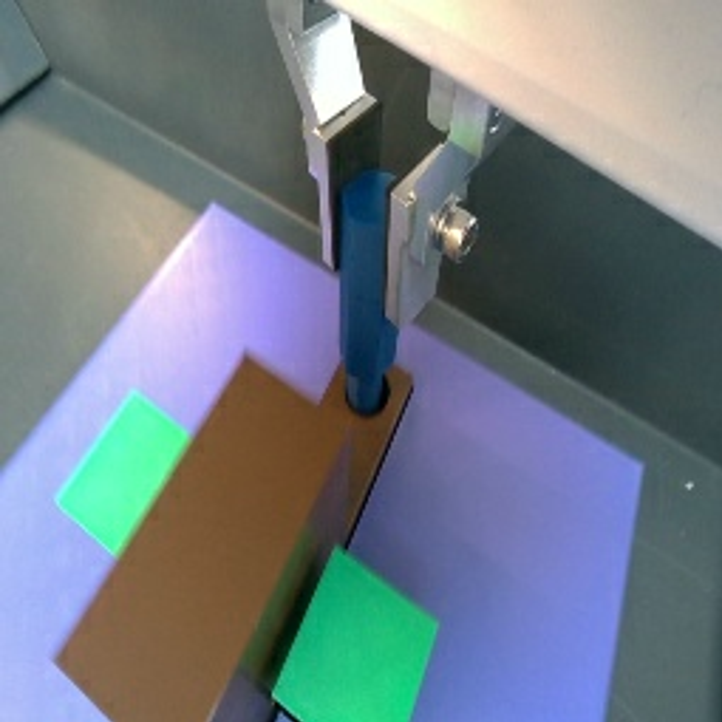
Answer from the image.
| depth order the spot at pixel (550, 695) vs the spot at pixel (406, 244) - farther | The spot at pixel (550, 695) |
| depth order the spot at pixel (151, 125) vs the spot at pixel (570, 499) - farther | The spot at pixel (151, 125) |
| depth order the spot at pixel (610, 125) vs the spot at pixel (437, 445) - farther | The spot at pixel (437, 445) |
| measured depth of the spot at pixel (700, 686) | 21 centimeters |
